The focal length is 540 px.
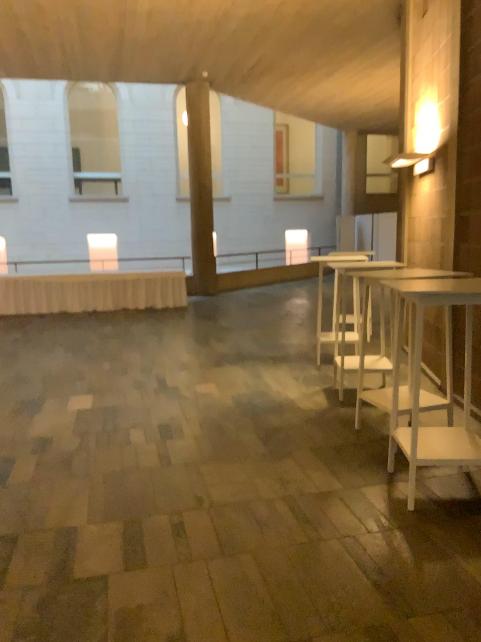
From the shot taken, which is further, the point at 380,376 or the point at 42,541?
the point at 380,376

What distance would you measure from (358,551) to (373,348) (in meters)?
1.80

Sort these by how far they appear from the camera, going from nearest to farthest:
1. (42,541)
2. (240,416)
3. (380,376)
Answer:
(42,541) < (380,376) < (240,416)

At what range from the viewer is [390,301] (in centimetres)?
330

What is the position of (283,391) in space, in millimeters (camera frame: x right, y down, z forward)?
(400, 707, 4938)

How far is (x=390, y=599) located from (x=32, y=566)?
1571 mm

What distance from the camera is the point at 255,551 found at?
2.51m

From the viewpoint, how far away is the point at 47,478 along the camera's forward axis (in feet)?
10.8

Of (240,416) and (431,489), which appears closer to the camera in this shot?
(431,489)

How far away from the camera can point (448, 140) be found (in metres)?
4.46

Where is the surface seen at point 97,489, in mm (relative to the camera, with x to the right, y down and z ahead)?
(-829, 1022, 3152)

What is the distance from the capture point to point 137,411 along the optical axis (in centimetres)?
449

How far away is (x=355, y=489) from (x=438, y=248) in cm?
247

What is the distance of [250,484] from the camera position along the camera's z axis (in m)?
3.18

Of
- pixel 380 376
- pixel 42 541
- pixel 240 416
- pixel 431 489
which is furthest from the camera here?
pixel 240 416

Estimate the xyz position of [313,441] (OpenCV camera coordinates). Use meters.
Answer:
(0.52, 0.90, 3.80)

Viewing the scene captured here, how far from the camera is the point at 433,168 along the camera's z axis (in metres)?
4.64

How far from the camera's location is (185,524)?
2.75m

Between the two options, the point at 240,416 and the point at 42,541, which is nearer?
the point at 42,541

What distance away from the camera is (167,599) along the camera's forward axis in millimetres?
2211

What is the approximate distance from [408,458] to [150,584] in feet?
4.89

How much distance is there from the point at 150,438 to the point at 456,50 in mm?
3821

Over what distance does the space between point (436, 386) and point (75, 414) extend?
2820mm
